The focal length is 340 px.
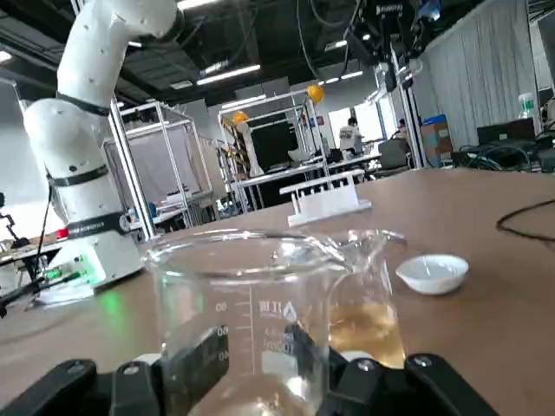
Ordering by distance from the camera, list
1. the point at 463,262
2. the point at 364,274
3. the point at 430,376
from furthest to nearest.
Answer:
the point at 463,262
the point at 364,274
the point at 430,376

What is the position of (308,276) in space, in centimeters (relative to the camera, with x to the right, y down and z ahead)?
(1.0, 2.3, 11.4)

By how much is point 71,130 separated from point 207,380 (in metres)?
0.692

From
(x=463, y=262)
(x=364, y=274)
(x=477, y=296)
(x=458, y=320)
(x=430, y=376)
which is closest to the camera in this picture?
(x=430, y=376)

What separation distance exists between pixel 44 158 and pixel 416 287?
0.707m

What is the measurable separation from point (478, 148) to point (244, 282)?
1.195 metres

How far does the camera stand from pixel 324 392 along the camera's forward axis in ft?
0.384

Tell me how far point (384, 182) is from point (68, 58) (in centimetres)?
101.3

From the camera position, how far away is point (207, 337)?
0.364 feet

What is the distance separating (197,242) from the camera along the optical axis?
0.160 meters

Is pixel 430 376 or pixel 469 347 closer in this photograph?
pixel 430 376

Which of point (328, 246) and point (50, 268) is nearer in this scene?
point (328, 246)

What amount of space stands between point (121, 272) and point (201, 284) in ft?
2.313

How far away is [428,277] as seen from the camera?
0.343 metres

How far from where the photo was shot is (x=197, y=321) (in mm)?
111

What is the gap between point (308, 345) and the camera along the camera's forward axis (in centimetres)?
11.6

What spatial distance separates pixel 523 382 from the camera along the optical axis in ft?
0.674

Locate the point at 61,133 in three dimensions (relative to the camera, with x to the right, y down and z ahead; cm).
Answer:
(-41.8, -14.5, 64.0)

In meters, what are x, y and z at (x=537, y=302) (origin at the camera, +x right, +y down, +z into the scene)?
(0.219, 0.078, 0.282)

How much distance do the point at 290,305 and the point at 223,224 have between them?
1121 millimetres

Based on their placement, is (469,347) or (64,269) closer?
(469,347)

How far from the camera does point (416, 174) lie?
3.919 feet

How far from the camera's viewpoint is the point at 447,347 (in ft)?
0.833
